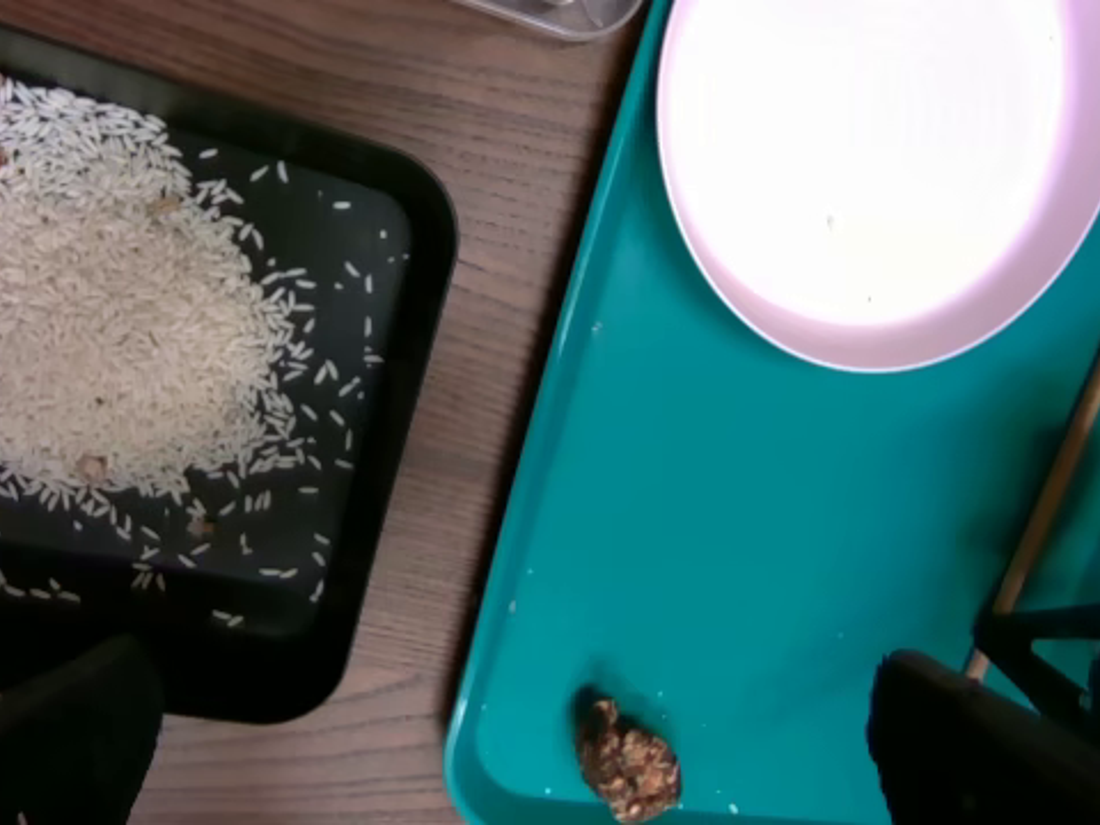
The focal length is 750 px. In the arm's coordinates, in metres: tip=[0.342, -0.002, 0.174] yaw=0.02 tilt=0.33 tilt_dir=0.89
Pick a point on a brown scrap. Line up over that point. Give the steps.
Brown scrap: at (631, 764)
Spot straight below the gripper: (413, 420)
Offset right in the picture ≈ 0.081 m
Offset up in the picture ≈ -0.141 m
Picture right, in the arm's axes = (cos(yaw), sin(yaw)) = (cos(0.02), sin(0.02)) = (1.000, 0.020)
Picture up, in the arm's axes = (-sin(yaw), cos(yaw)) = (-0.020, 1.000)
Move = offset right × picture right + offset up × picture up = 0.081 × (1.000, 0.020) + (-0.141) × (-0.020, 1.000) = (0.084, -0.139) m
Goal = tip + move = (0.342, -0.002) + (0.084, -0.139) = (0.426, -0.141) m
Distance to move = √(0.084² + (-0.139)²) = 0.162 m
Lined up already (within 0.02 m)? 0.162 ≥ 0.02, so no
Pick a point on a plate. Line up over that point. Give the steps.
Plate: at (894, 134)
Spot straight below the gripper: (413, 420)
Offset right in the picture ≈ 0.182 m
Offset up in the picture ≈ 0.100 m
Picture right, in the arm's axes = (cos(yaw), sin(yaw)) = (cos(0.02), sin(0.02)) = (1.000, 0.020)
Picture up, in the arm's axes = (-sin(yaw), cos(yaw)) = (-0.020, 1.000)
Move = offset right × picture right + offset up × picture up = 0.182 × (1.000, 0.020) + 0.100 × (-0.020, 1.000) = (0.180, 0.104) m
Goal = tip + move = (0.342, -0.002) + (0.180, 0.104) = (0.522, 0.102) m
Distance to move = √(0.180² + 0.104²) = 0.208 m
Lined up already (within 0.02 m)? 0.208 ≥ 0.02, so no
